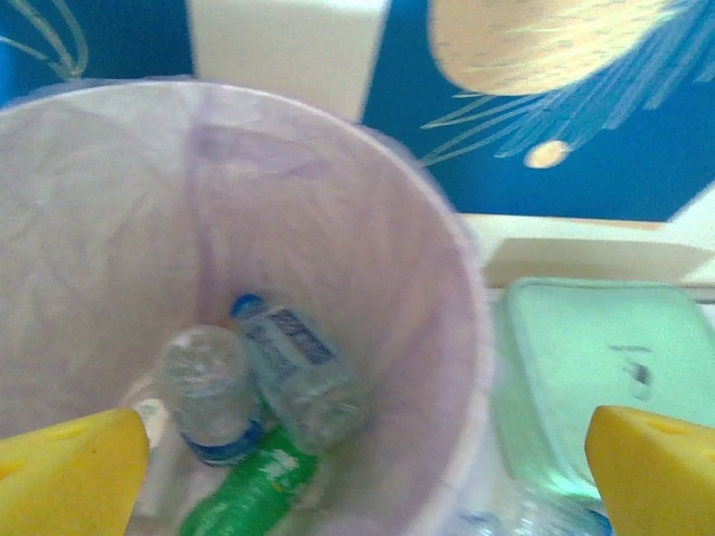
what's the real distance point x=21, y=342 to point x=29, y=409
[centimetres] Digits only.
5.1
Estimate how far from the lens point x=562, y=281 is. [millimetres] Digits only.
500
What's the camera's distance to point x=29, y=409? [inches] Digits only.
11.2
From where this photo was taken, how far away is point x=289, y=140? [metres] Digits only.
0.266
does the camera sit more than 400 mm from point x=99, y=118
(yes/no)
No.
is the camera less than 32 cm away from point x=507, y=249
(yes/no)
No.
